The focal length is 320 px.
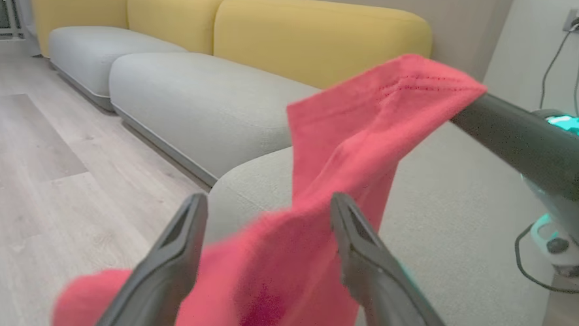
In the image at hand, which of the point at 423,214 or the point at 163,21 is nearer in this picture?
the point at 423,214

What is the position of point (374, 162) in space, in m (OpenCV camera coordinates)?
(0.037, -0.001, 0.143)

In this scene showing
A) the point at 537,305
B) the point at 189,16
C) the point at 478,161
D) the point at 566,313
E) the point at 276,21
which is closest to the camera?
the point at 537,305

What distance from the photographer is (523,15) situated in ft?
4.12

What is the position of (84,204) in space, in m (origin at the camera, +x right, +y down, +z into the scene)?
(-0.669, 0.135, 1.014)

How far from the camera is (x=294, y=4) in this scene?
149.6 cm

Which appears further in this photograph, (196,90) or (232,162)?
(196,90)

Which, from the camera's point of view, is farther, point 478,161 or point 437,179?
point 478,161

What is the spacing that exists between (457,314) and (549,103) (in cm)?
125.7

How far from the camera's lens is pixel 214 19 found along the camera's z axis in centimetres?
188.0

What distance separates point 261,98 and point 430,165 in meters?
0.58

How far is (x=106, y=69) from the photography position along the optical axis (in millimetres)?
1614

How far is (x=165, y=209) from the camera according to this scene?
1.04 metres

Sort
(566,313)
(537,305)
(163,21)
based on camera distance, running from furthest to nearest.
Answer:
(163,21)
(566,313)
(537,305)

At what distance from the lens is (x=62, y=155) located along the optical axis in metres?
1.28

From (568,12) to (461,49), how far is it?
0.38 meters

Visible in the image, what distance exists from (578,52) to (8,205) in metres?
2.03

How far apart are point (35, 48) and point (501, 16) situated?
359.8 centimetres

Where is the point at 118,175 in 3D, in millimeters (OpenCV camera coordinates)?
(-656, 46, 1203)

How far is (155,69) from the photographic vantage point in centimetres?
133.0

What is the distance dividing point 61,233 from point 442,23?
59.99 inches

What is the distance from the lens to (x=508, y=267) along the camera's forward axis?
0.45 m

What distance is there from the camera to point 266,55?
161.9cm
